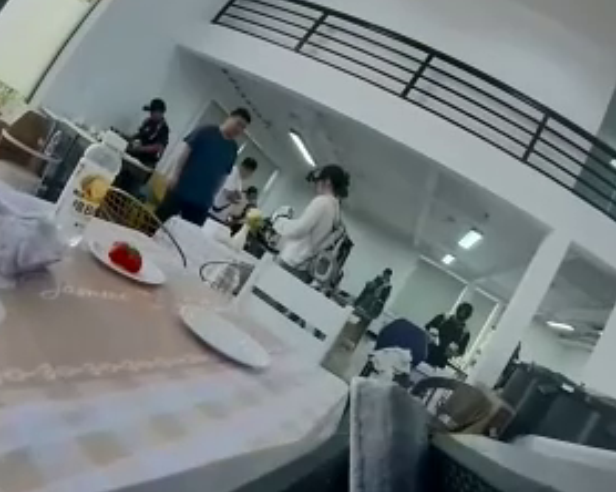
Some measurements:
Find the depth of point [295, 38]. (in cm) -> Approximately 385.7 centimetres
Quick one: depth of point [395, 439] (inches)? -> Approximately 3.0 inches
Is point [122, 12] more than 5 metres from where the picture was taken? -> No
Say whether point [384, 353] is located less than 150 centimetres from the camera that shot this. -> No
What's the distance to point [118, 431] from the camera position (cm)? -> Approximately 24.0 centimetres
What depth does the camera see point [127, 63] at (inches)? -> Approximately 143.6 inches
